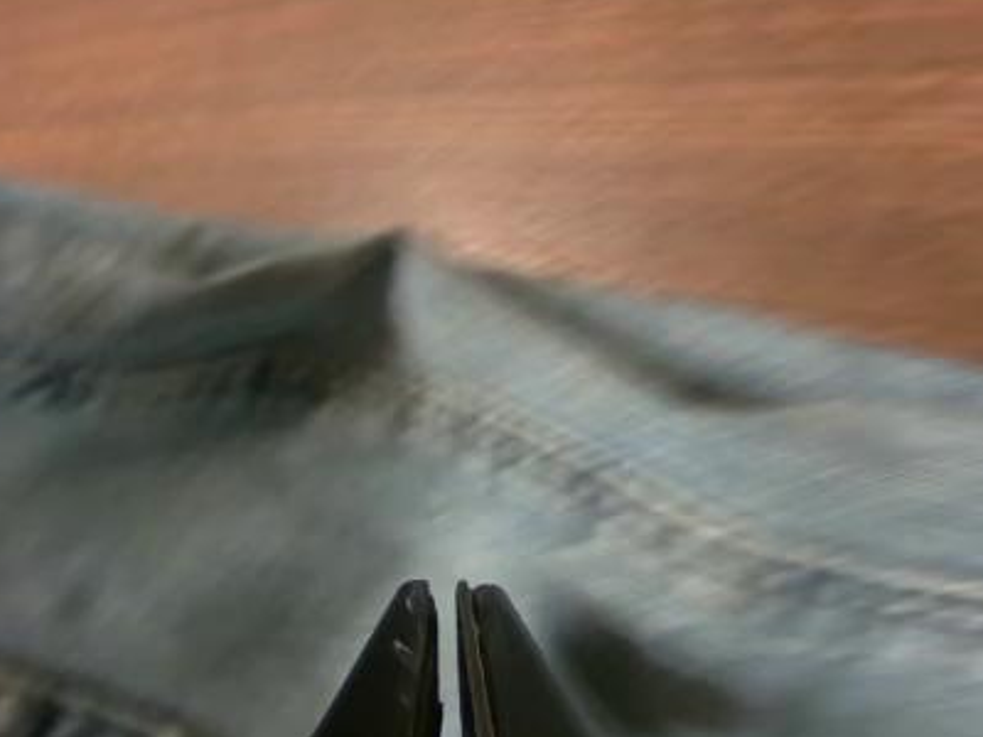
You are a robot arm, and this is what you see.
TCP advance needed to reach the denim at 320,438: 6.5cm
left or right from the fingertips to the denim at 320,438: left
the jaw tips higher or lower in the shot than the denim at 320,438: lower
